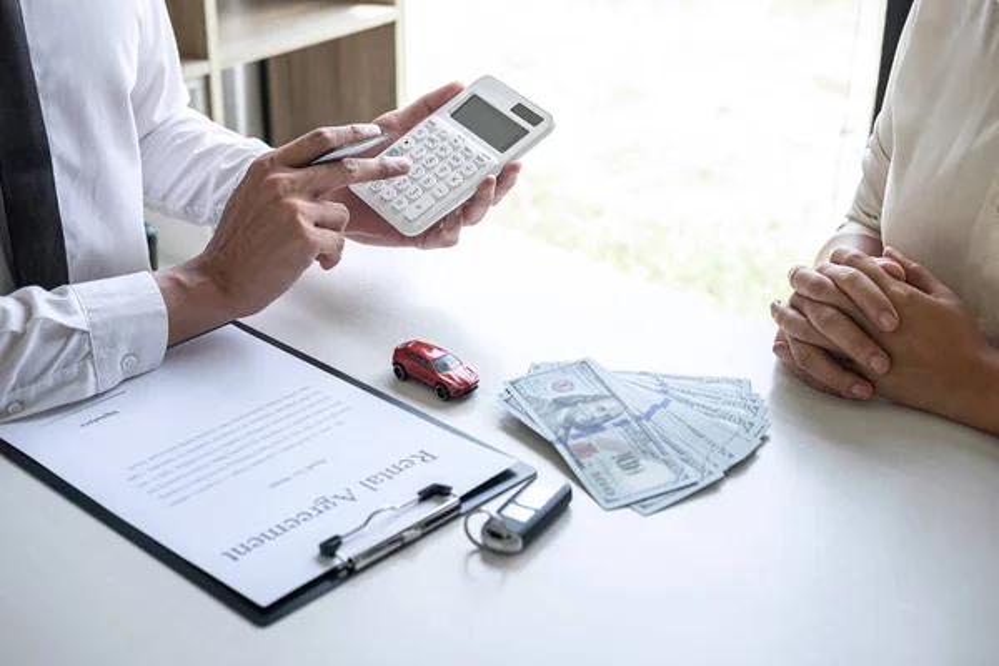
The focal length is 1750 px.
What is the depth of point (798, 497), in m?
1.232
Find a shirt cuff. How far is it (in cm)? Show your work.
Pixel: (124, 327)
Edges: (122, 277), (125, 378)
Size in pixels = sqrt((125 - 122)^2 + (378 - 277)^2) = 101 px
Actual size: about 7.7 cm
Depth = focal length * actual size / size in pixels = 1750 * 7.7 / 101 = 133.4 cm
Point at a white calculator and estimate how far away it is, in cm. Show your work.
Pixel: (457, 154)
Edges: (380, 213), (528, 100)
Size in pixels = sqrt((528 - 380)^2 + (213 - 100)^2) = 186 px
Actual size: about 15.7 cm
Depth = focal length * actual size / size in pixels = 1750 * 15.7 / 186 = 147.7 cm
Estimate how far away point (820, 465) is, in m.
1.269
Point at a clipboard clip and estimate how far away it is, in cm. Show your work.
Pixel: (397, 536)
Edges: (332, 570), (457, 497)
Size in pixels = sqrt((457 - 332)^2 + (570 - 497)^2) = 145 px
Actual size: about 9.6 cm
Depth = focal length * actual size / size in pixels = 1750 * 9.6 / 145 = 115.9 cm
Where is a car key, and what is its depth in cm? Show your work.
Pixel: (523, 518)
Edges: (480, 546), (570, 487)
Size in pixels = sqrt((570 - 480)^2 + (546 - 487)^2) = 108 px
Actual size: about 7.3 cm
Depth = focal length * actual size / size in pixels = 1750 * 7.3 / 108 = 118.3 cm
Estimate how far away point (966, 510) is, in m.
1.225
